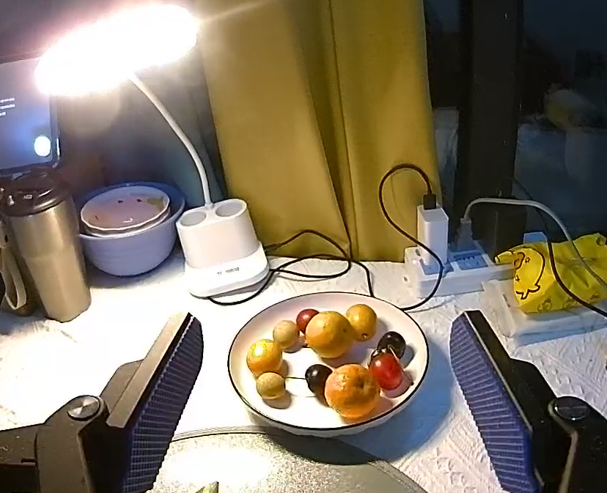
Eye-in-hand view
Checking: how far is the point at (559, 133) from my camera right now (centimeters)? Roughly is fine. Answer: 51 centimeters
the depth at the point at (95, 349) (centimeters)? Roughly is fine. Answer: 45 centimeters
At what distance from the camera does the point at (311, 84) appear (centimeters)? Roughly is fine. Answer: 45 centimeters
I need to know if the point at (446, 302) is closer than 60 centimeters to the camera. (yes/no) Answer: Yes
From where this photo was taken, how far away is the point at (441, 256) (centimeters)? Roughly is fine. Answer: 50 centimeters
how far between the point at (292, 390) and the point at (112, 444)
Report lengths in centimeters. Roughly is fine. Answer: 33 centimeters
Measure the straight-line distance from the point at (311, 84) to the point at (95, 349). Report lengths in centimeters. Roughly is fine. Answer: 37 centimeters
